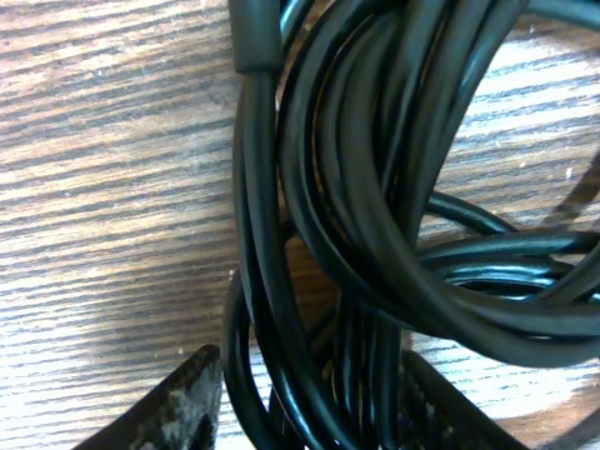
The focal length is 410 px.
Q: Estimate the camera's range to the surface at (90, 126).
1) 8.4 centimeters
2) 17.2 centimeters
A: 1
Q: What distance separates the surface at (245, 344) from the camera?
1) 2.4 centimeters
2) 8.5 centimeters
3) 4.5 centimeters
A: 2
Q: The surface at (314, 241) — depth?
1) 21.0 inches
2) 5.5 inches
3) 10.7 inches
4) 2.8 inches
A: 4
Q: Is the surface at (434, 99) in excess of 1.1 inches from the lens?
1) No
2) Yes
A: 2
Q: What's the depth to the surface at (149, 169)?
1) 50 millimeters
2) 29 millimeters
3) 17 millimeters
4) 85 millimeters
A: 4
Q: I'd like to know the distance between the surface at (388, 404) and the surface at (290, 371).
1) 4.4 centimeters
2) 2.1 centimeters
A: 2
